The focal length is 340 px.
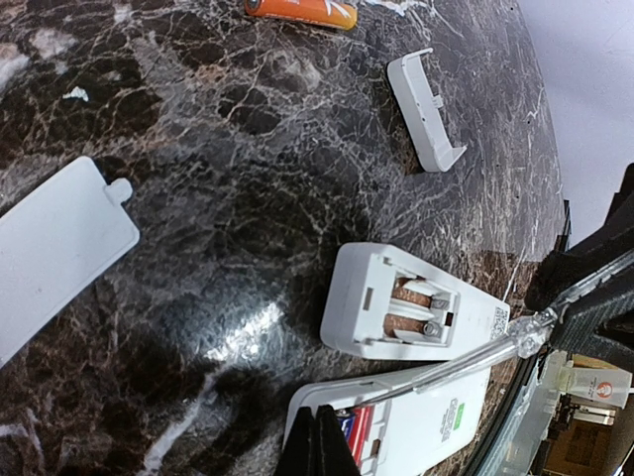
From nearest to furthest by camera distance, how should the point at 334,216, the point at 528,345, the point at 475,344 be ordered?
the point at 528,345 < the point at 334,216 < the point at 475,344

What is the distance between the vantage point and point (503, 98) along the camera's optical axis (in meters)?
0.244

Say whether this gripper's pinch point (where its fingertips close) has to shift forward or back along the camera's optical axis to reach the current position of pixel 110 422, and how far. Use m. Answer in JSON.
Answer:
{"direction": "back", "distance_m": 0.026}

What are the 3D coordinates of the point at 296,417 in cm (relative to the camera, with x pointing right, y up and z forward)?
(-0.3, -4.8, 8.2)

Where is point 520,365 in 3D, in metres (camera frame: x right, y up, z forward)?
(0.229, -0.136, 0.301)

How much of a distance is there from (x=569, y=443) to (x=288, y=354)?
5.330 m

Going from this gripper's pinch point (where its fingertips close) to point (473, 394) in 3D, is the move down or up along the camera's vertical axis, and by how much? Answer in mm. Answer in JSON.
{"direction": "down", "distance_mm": 31}

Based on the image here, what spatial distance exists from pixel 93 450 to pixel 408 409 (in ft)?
0.363

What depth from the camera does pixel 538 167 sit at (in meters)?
0.326

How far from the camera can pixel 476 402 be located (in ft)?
0.544

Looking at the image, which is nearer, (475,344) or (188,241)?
(188,241)

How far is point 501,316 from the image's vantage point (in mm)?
176

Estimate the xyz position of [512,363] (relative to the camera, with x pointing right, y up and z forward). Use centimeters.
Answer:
(19.9, -12.1, 27.6)

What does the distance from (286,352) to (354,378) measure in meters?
0.033

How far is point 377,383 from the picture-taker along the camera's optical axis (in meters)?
0.116

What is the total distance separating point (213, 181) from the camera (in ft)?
0.281

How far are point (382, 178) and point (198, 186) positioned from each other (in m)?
0.075

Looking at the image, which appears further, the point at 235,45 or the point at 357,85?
the point at 357,85

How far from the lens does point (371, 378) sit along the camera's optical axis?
121 millimetres

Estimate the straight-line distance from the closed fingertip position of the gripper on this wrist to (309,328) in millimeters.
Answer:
29

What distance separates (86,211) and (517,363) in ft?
1.233

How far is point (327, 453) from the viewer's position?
0.066 metres

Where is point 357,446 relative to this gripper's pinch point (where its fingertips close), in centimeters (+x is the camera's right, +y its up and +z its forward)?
(1.4, -1.8, 1.0)

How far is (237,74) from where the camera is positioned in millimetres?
88

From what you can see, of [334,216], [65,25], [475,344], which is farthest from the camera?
[475,344]

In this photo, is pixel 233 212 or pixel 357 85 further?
pixel 357 85

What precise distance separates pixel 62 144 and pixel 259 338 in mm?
73
